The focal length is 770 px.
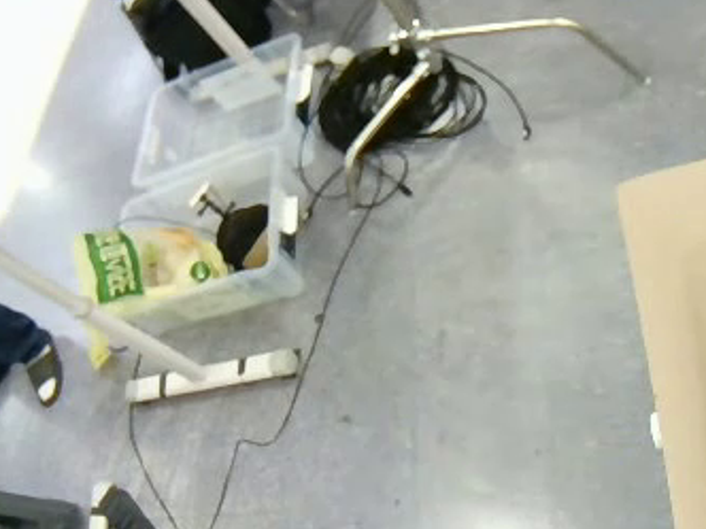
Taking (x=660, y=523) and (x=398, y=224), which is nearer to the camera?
(x=660, y=523)

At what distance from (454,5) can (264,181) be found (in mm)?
716

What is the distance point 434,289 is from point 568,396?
397 millimetres

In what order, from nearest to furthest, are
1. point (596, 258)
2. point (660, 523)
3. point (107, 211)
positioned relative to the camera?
1. point (660, 523)
2. point (596, 258)
3. point (107, 211)

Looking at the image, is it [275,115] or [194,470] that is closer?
[194,470]

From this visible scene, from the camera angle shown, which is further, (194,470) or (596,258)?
(194,470)

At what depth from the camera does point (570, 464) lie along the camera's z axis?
135.2cm

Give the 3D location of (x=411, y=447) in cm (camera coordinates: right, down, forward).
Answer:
(11.4, 36.8, 152.7)

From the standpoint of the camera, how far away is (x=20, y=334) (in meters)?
2.232

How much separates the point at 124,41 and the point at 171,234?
4.387 ft

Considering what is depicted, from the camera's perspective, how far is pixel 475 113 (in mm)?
1839

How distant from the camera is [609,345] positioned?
141.8 cm

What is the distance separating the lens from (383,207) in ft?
6.040

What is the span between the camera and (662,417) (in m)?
0.493

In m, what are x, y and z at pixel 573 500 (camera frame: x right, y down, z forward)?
(0.396, 0.430, 1.320)

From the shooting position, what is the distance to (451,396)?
153.5cm

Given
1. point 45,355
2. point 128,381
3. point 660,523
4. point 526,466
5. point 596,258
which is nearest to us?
point 660,523

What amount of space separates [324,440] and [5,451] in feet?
3.907

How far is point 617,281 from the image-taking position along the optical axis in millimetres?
1468

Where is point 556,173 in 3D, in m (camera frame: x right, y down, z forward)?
(0.440, -0.206, 1.650)

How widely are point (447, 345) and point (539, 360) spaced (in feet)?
0.674

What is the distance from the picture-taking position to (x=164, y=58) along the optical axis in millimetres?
2288

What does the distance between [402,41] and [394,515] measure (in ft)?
3.436
